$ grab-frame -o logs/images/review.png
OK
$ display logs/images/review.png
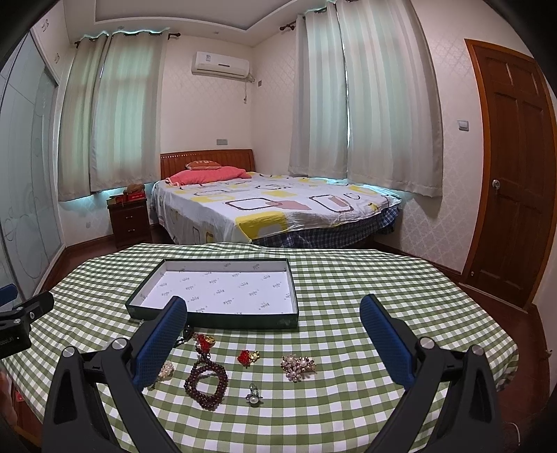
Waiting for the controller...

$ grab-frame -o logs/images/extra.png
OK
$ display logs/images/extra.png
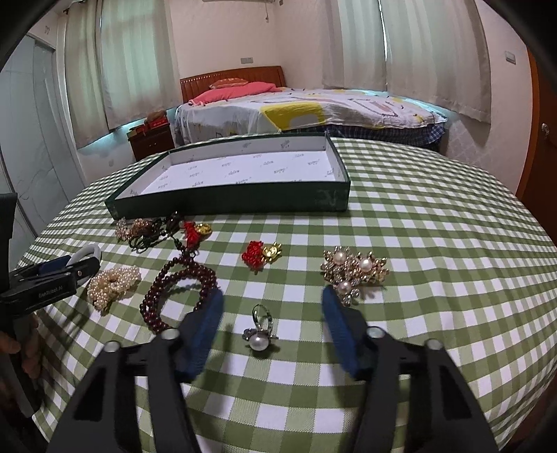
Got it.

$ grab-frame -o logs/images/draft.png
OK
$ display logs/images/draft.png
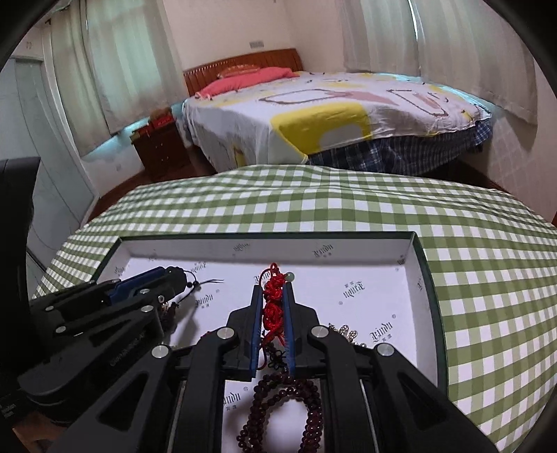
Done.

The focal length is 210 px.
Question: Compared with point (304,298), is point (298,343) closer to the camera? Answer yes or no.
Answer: Yes

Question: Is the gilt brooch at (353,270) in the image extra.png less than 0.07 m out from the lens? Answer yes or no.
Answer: No

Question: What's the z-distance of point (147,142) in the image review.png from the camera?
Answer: Around 2.00 m

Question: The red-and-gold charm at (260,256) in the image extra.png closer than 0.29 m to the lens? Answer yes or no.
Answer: Yes

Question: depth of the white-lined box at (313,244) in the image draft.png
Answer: Around 0.17 m

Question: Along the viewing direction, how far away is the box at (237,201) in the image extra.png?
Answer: Around 0.22 m

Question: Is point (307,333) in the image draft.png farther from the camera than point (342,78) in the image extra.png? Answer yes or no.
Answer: No

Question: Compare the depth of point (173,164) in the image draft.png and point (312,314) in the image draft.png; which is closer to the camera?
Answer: Point (312,314) in the image draft.png

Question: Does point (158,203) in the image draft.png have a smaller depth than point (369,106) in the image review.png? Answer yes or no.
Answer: Yes

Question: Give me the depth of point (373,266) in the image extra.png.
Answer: Around 0.13 m

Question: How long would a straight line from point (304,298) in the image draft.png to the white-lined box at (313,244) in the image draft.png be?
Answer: Around 0.04 m

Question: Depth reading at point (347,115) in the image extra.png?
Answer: Around 0.65 m

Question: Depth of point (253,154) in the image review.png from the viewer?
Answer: Around 3.01 m

